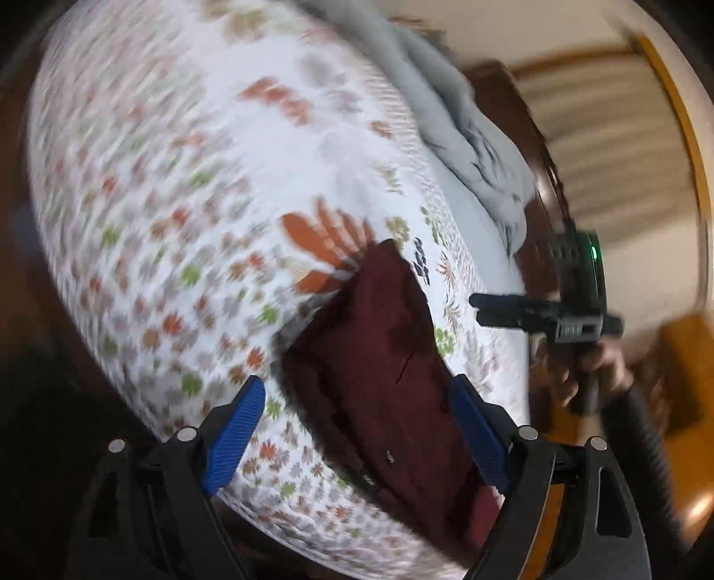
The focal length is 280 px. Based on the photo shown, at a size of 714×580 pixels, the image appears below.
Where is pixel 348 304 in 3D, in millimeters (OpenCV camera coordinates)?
(-5, 0, 210)

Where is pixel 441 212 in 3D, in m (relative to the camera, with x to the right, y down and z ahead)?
(0.217, -0.233, 0.645)

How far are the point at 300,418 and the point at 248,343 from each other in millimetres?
66

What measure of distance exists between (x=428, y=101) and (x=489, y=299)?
692 mm

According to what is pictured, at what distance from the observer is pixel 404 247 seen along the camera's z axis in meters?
0.39

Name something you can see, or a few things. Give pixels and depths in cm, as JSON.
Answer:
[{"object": "dark maroon pants", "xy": [383, 374], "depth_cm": 22.8}, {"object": "grey duvet", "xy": [469, 133], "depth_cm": 83.9}, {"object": "floral bedspread", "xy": [178, 178], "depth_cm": 13.3}, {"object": "dark wooden headboard", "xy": [549, 188], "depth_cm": 144.7}]

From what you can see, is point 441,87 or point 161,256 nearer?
point 161,256

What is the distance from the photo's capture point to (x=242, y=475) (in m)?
0.14

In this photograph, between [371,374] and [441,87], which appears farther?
[441,87]

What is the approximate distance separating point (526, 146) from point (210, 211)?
6.674ft

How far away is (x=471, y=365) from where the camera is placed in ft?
1.64

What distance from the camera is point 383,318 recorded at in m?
0.25

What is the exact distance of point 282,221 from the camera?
194 mm

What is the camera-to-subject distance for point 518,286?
1.50 meters

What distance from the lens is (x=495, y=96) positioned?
1.28m

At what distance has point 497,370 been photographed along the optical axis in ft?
2.09

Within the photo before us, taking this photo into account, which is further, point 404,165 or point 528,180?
point 528,180

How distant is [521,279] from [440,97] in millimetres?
1405
